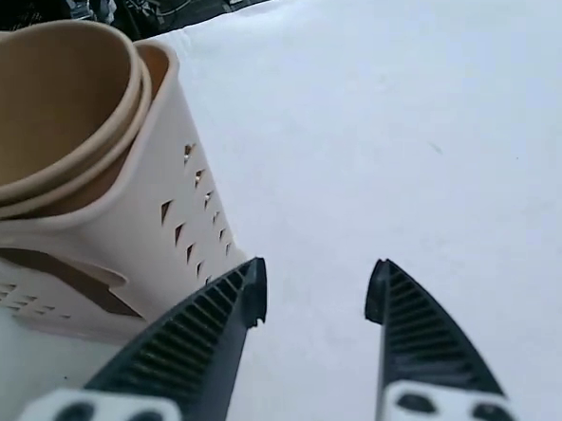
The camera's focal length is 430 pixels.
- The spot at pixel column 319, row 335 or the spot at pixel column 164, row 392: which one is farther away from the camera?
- The spot at pixel column 319, row 335 is deeper.
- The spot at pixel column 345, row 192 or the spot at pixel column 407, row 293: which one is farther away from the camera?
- The spot at pixel column 345, row 192 is deeper.
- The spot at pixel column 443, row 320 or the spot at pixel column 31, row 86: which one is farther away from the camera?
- The spot at pixel column 31, row 86 is deeper.
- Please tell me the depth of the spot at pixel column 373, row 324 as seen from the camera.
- I'd say 24.6 cm.
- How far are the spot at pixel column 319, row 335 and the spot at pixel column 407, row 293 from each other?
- About 14.2 cm, straight-line.
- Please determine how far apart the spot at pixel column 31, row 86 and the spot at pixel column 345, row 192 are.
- 19.5 cm
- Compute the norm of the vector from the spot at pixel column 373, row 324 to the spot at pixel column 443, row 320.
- About 15.0 cm, straight-line.
